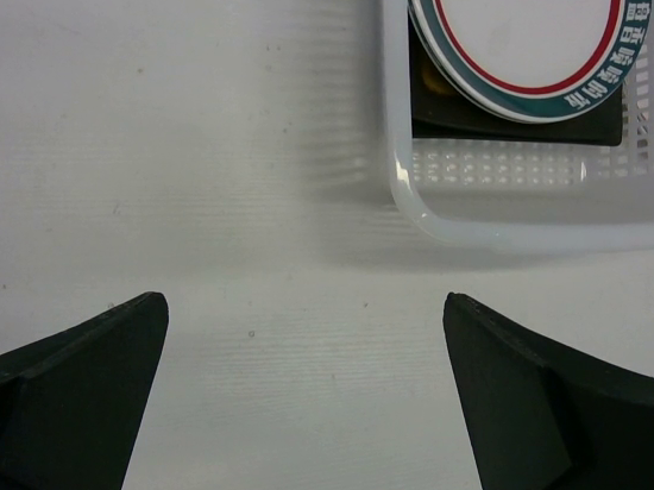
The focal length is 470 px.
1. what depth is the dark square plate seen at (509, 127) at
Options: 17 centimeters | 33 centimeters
33 centimeters
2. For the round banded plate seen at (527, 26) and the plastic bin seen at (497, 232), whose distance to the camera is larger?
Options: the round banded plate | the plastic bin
the round banded plate
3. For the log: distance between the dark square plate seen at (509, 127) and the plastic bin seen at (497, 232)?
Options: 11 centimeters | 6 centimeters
11 centimeters
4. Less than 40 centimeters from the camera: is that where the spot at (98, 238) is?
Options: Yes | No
Yes
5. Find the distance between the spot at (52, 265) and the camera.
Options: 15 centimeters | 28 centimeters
28 centimeters
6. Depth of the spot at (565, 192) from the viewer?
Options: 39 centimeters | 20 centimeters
39 centimeters
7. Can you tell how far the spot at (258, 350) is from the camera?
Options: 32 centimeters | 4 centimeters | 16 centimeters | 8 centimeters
32 centimeters
